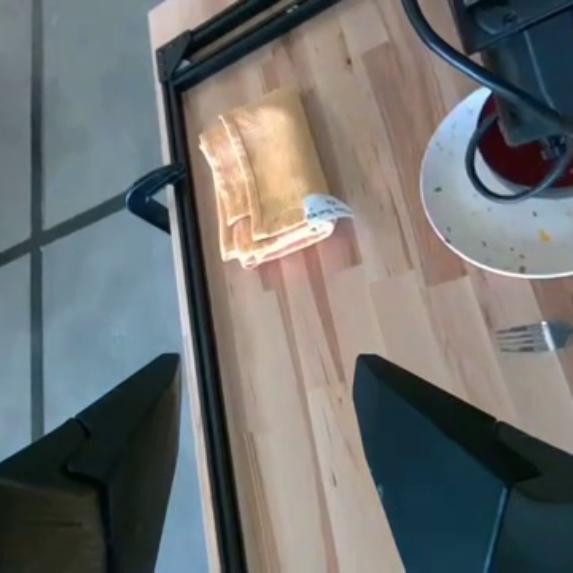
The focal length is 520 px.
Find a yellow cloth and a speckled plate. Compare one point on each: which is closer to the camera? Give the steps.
Yellow cloth: pixel (257, 145), depth ≈ 59.4 cm
Speckled plate: pixel (540, 237), depth ≈ 44.5 cm
Compare the depths: 44.5 < 59.4
Answer: speckled plate
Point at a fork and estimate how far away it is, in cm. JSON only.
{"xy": [543, 336], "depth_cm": 42.6}
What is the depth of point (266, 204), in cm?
56.4
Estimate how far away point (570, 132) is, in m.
0.29
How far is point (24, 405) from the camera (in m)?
2.04
